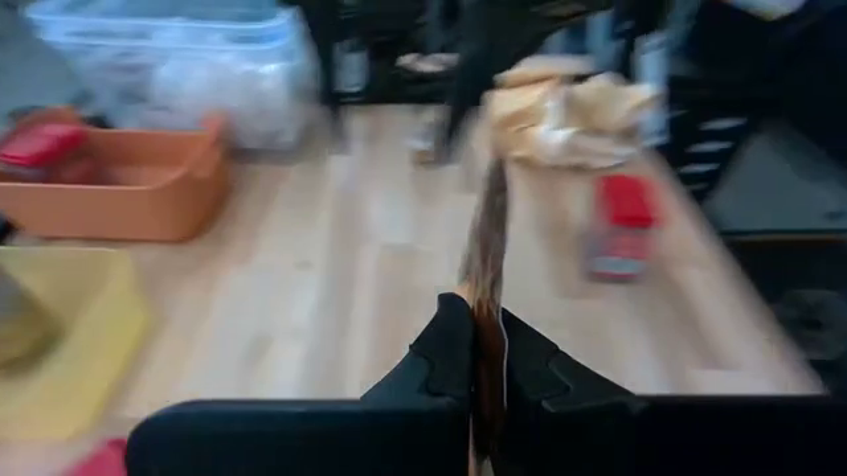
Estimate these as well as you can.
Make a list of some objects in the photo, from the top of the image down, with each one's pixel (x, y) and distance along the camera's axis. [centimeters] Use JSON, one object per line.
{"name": "clear plastic storage box", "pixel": [160, 64], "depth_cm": 46.4}
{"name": "clear plastic bag", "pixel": [269, 101], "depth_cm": 49.0}
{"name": "red object", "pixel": [44, 144], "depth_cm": 40.9}
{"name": "red-lidded spice jar", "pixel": [53, 154], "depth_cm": 41.1}
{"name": "orange plastic bin", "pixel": [167, 185], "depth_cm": 38.4}
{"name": "red-lidded spice jar", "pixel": [624, 221], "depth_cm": 35.7}
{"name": "yellow tray", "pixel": [99, 303], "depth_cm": 30.5}

